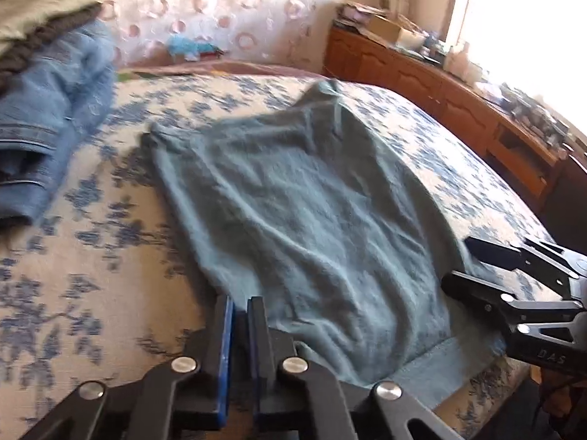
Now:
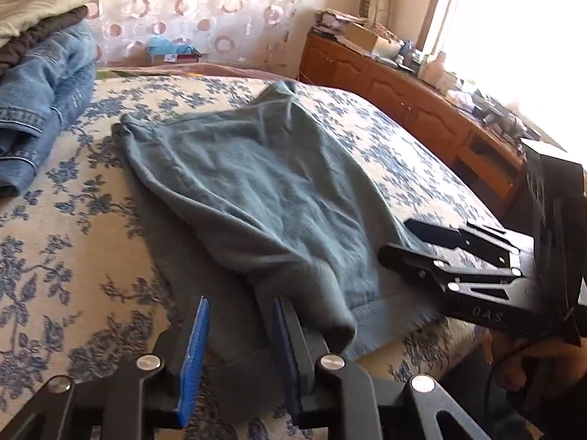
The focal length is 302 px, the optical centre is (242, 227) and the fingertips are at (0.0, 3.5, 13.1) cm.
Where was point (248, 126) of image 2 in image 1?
[294, 133]
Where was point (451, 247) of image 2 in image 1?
[510, 269]
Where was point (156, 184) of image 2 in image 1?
[194, 208]
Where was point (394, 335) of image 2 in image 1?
[466, 376]
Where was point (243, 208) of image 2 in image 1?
[300, 236]
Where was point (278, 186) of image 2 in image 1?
[335, 205]
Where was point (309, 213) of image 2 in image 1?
[372, 237]
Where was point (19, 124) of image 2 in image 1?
[25, 143]
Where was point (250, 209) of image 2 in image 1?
[309, 236]
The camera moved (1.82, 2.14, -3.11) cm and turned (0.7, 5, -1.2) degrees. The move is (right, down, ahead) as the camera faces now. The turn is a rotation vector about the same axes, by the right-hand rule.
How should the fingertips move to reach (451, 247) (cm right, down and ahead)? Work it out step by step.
Same point in image 1: (510, 269)
Lens distortion: too large to triangulate
Estimated depth ≈ 21.3 cm
Right of the camera ≈ 17.8 cm
Down from the camera ≈ 1.8 cm
Offset = (right, down, depth) − fingertips = (17.8, 1.8, 21.3) − (0.0, 3.5, 13.1) = (17.8, -1.7, 8.2) cm
Would the fingertips close on that exact spot? no
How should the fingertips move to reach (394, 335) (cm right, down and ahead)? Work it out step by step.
Same point in image 1: (466, 376)
Lens distortion: too large to triangulate
Estimated depth ≈ 16.0 cm
Right of the camera ≈ 9.3 cm
Down from the camera ≈ 6.6 cm
Offset = (right, down, depth) − fingertips = (9.3, 6.6, 16.0) − (0.0, 3.5, 13.1) = (9.3, 3.1, 2.9) cm
Would the fingertips close on that exact spot? no
